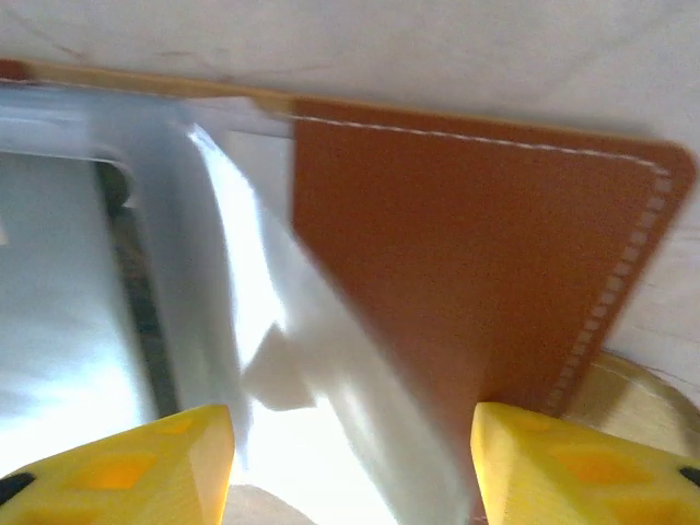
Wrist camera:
<question>Is the arm lined up on the raised sleeve at (230, 275), give or take 2 cm?</question>
<answer>no</answer>
